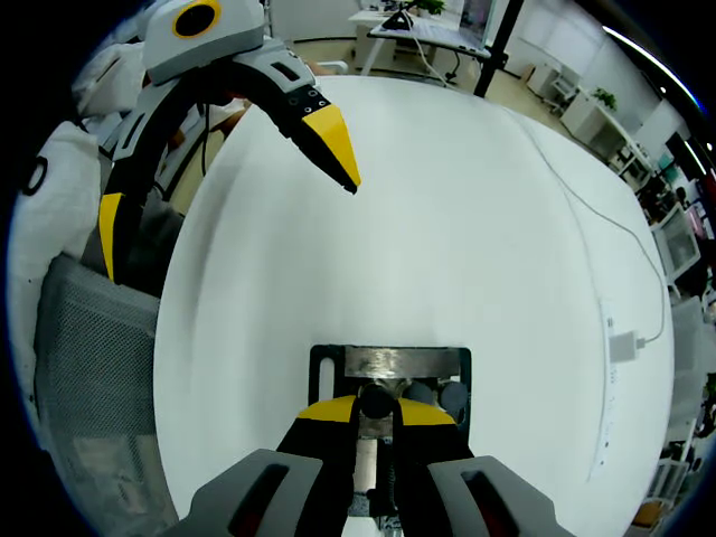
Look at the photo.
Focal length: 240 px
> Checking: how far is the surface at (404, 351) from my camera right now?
150mm
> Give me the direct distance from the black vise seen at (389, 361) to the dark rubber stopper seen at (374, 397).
35mm
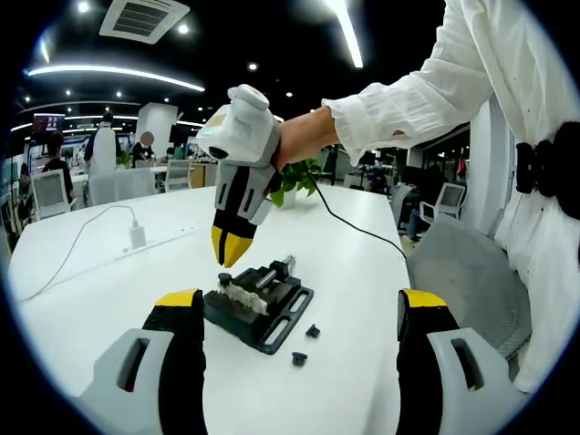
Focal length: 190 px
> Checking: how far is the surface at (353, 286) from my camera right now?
349mm
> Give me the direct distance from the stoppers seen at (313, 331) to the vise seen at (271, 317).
60mm
